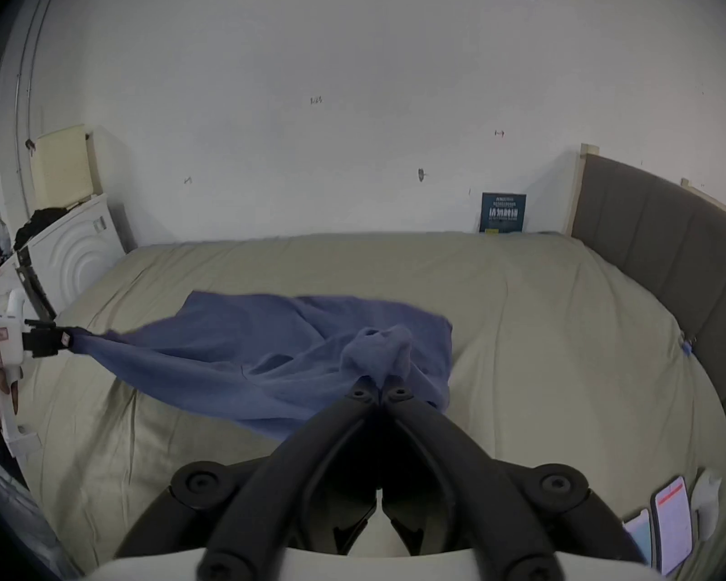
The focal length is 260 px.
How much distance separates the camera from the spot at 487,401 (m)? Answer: 0.316
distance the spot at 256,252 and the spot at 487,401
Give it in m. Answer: 0.768
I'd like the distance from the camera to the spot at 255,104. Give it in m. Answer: 0.707
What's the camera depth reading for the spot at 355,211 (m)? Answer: 0.900
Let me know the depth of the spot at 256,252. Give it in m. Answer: 0.802
